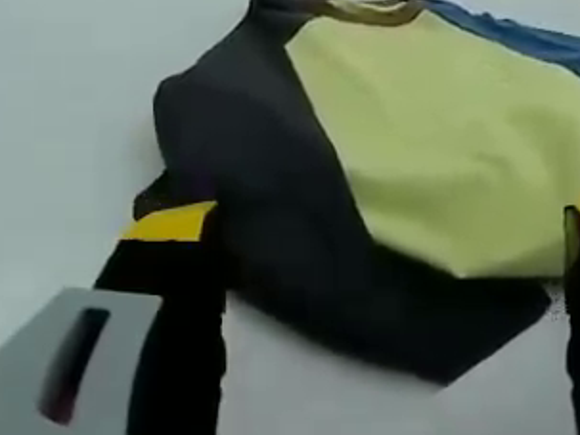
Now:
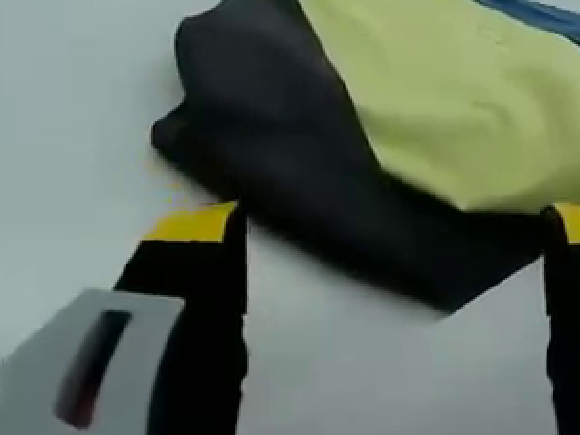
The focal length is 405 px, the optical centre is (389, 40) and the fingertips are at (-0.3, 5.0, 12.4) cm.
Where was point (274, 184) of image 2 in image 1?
[261, 263]
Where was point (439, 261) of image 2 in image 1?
[434, 335]
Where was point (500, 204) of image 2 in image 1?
[500, 269]
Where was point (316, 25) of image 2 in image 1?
[304, 76]
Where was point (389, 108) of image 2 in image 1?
[381, 168]
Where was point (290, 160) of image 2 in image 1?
[275, 237]
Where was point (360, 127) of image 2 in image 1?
[350, 193]
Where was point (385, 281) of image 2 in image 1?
[377, 357]
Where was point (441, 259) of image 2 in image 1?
[436, 333]
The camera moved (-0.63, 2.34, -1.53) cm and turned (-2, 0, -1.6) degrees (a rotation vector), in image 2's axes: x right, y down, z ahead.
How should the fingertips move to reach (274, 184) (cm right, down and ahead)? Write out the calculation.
Same point in image 1: (261, 263)
Lens distortion: too large to triangulate
Depth ≈ 15.9 cm
Right of the camera ≈ -4.9 cm
Down from the camera ≈ 6.1 cm
Offset = (right, down, depth) - fingertips = (-4.9, 6.1, 15.9) - (-0.3, 5.0, 12.4) = (-4.6, 1.1, 3.5) cm
Between the fingers? no
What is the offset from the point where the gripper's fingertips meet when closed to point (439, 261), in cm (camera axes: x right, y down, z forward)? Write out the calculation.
Same point in image 1: (434, 335)
Lens distortion: too large to triangulate
Depth ≈ 15.9 cm
Right of the camera ≈ 2.2 cm
Down from the camera ≈ 9.8 cm
Offset = (right, down, depth) - fingertips = (2.2, 9.8, 15.9) - (-0.3, 5.0, 12.4) = (2.5, 4.8, 3.5) cm
Between the fingers? no
